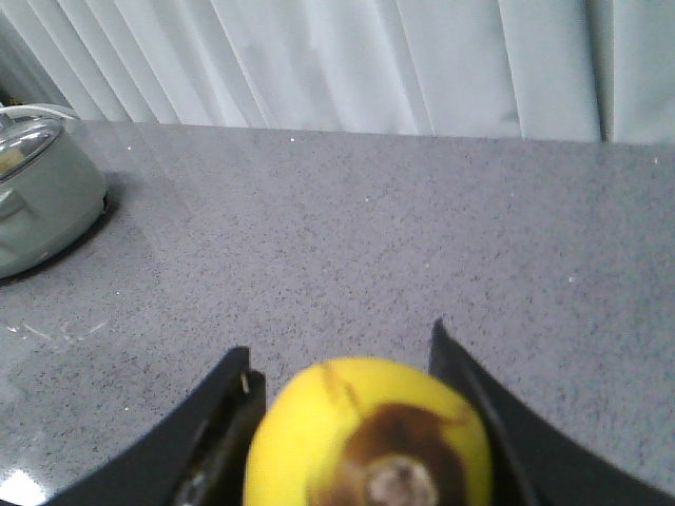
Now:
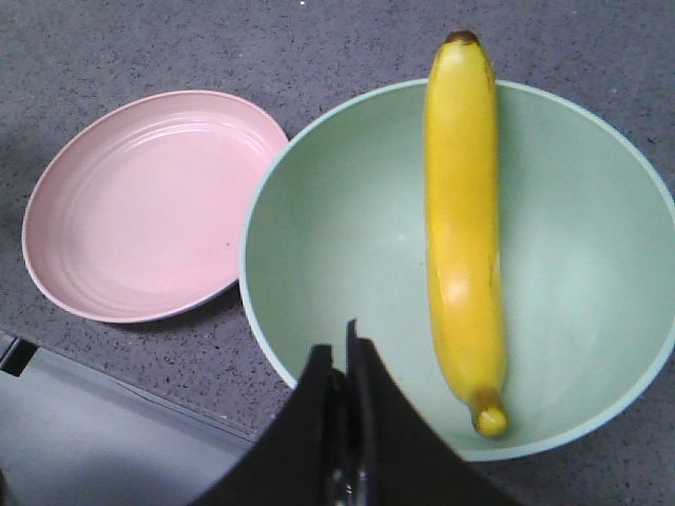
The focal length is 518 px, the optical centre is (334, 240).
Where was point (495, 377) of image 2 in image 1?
out of view
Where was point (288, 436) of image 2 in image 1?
on the gripper
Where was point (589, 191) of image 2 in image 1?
out of view
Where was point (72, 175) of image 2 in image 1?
out of view
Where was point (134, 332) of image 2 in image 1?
out of view
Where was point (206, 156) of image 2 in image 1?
out of view
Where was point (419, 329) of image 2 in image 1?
out of view
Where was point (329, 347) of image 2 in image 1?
on the gripper
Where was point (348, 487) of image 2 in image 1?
on the gripper
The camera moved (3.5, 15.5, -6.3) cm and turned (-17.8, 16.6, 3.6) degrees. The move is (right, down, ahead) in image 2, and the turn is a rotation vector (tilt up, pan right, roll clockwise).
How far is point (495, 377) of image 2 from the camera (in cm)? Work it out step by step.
Same point in image 1: out of view, so can't triangulate
Depth by eye ≈ 25.3 cm
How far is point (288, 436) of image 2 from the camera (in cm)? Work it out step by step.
Same point in image 1: it moves with the camera, so can't triangulate
Depth by eye ≈ 7.7 cm
